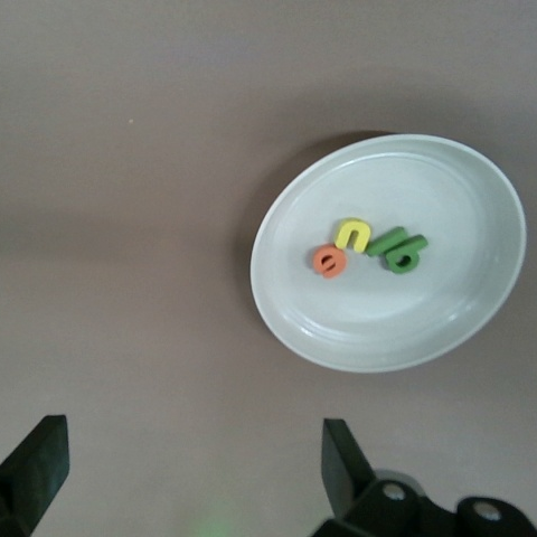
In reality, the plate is 197 millimetres wide.
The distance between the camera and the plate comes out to 367 millimetres.
